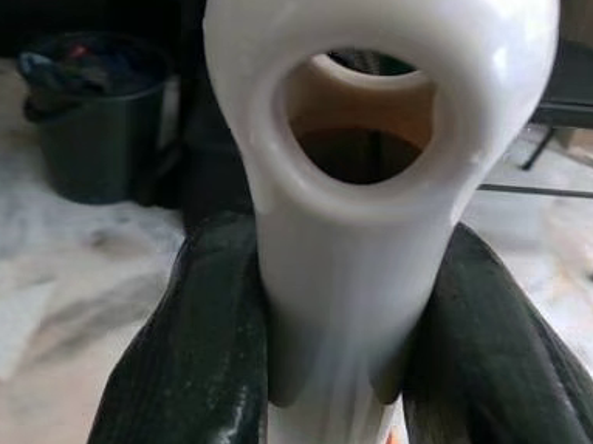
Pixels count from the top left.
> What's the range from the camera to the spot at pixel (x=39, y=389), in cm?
91.6 cm
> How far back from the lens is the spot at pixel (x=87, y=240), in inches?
45.3 in
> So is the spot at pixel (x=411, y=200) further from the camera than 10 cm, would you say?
no
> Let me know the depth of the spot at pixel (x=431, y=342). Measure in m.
0.075 m
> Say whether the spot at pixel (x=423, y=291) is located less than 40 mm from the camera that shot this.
no
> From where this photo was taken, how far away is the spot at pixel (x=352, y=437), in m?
0.094 m
